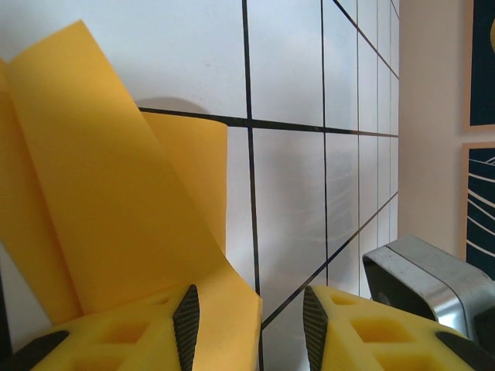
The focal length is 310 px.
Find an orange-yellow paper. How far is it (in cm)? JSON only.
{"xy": [136, 239], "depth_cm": 8.6}
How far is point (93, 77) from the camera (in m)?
0.074
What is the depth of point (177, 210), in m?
0.095
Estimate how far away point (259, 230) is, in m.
0.148
